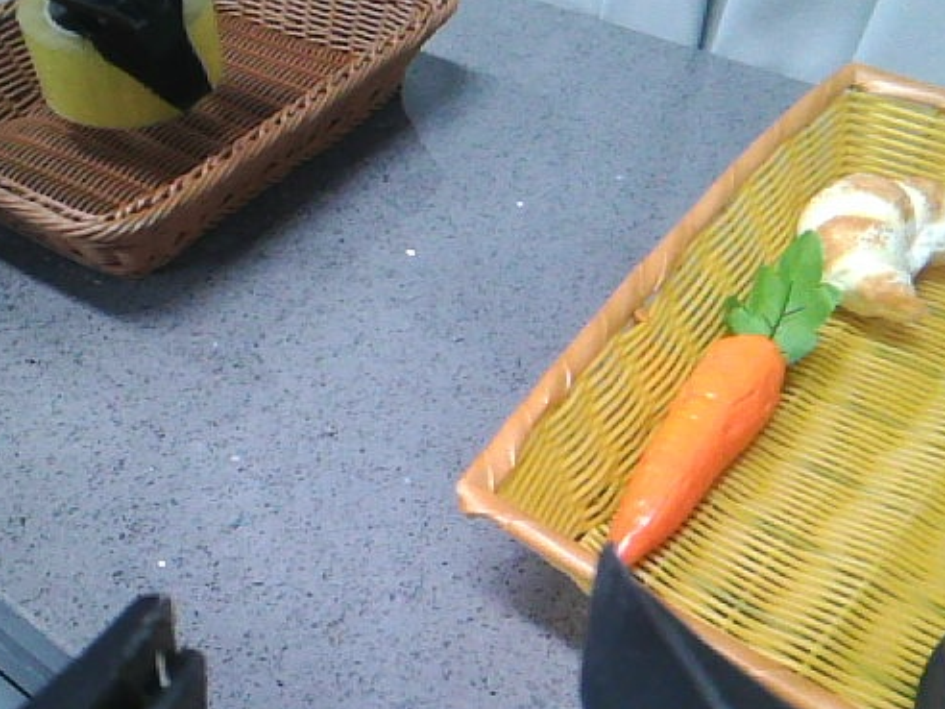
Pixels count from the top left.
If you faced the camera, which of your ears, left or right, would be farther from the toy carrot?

Right

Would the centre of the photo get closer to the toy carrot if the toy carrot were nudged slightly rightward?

No

